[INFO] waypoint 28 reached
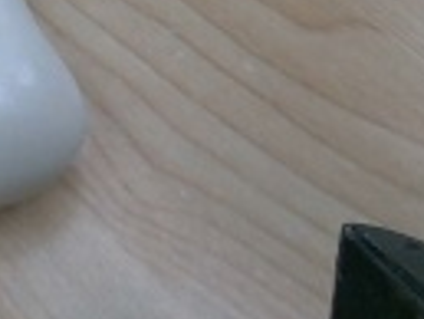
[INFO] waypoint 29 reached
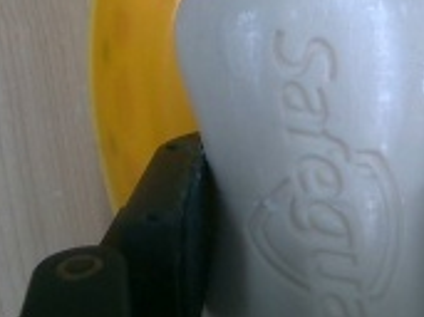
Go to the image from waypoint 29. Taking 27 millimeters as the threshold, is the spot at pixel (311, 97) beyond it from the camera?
yes
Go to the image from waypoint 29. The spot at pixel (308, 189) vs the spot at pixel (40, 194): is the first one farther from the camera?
no
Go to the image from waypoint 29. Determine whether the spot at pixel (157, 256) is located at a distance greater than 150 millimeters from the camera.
no
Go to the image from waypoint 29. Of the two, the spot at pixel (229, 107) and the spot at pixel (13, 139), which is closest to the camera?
Comparing the spot at pixel (229, 107) and the spot at pixel (13, 139), the smaller distance from the camera belongs to the spot at pixel (229, 107).
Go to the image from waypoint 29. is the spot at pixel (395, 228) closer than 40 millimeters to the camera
no
